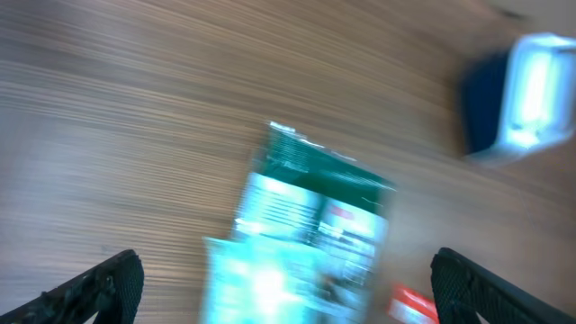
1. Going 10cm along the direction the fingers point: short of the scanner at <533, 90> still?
Yes.
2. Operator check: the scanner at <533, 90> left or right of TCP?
Right.
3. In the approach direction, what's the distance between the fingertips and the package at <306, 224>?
13.2cm.
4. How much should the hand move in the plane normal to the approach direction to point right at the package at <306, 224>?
1.5cm right and 8.6cm down.
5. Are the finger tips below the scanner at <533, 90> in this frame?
Yes.
